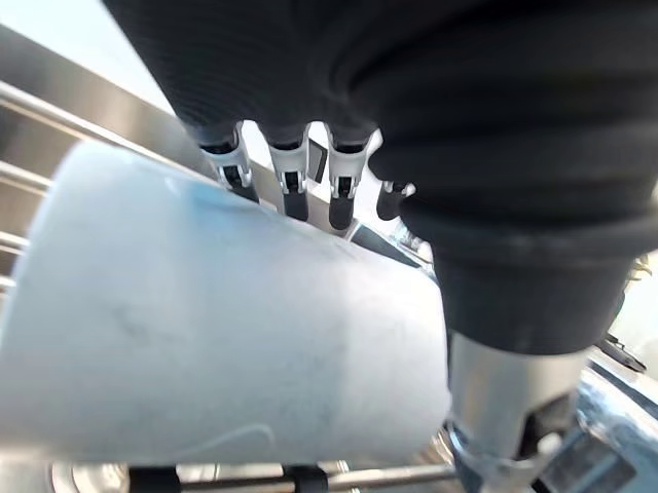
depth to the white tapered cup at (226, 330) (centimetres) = 7.8
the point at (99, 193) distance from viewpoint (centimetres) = 7.1
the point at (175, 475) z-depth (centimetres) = 9.6
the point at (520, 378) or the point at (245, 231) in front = point at (520, 378)
